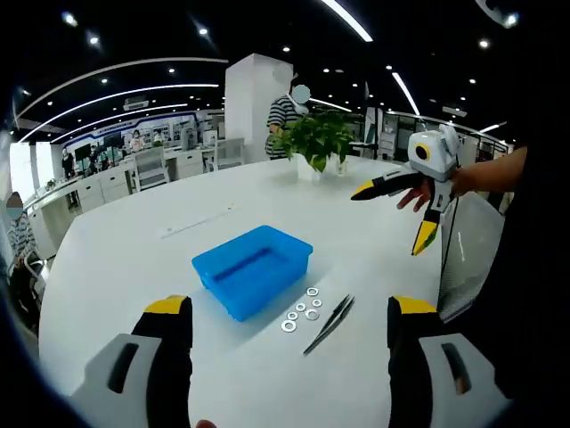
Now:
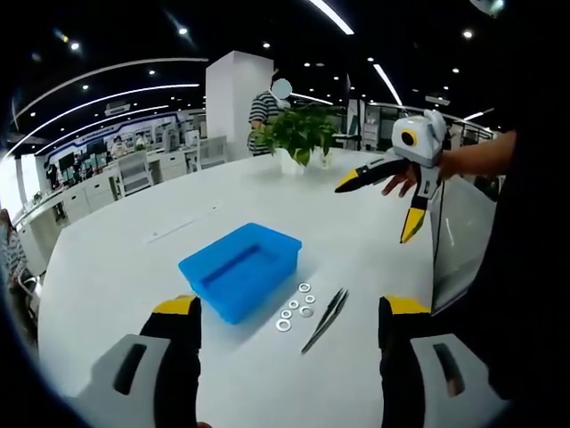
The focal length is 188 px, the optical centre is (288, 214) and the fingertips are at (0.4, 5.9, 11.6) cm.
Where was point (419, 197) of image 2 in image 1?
[431, 210]
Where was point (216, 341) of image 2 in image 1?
[222, 337]
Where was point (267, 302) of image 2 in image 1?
[275, 303]
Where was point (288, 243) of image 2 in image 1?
[299, 247]
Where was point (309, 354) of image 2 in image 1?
[312, 356]
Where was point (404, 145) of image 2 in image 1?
[418, 159]
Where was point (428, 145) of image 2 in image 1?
[441, 160]
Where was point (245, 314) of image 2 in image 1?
[252, 312]
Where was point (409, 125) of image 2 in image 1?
[423, 139]
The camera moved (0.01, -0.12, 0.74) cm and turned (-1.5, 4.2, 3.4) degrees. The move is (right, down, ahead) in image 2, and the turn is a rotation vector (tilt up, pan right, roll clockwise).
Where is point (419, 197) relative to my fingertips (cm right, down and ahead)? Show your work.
In image 1: (431, 210)
Lens distortion: too large to triangulate
Depth by eye ≈ 22.8 cm
Right of the camera ≈ 19.1 cm
Down from the camera ≈ -2.5 cm
From the fingertips = (right, down, depth) − fingertips = (19.1, -2.5, 22.8) − (0.4, 5.9, 11.6) = (18.7, -8.4, 11.2) cm
Would closing now pinch that exact spot? no
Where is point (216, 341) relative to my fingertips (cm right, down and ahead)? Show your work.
In image 1: (222, 337)
Lens distortion: too large to triangulate
Depth by eye ≈ 18.9 cm
Right of the camera ≈ -9.2 cm
Down from the camera ≈ 16.2 cm
From the fingertips = (right, down, depth) − fingertips = (-9.2, 16.2, 18.9) − (0.4, 5.9, 11.6) = (-9.6, 10.3, 7.3) cm
Would closing now pinch that exact spot? no
